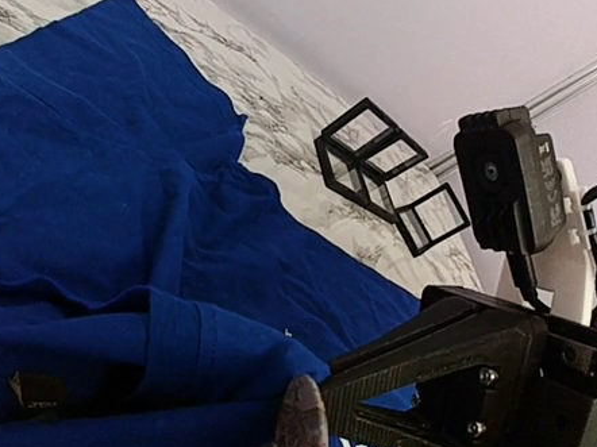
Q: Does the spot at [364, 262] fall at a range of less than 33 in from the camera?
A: yep
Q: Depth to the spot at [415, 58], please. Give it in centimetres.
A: 67.8
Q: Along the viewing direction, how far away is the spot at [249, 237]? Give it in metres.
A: 0.329
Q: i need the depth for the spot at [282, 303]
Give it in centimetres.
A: 32.4
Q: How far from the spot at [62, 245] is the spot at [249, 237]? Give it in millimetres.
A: 146
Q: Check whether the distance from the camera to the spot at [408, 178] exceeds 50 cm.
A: yep
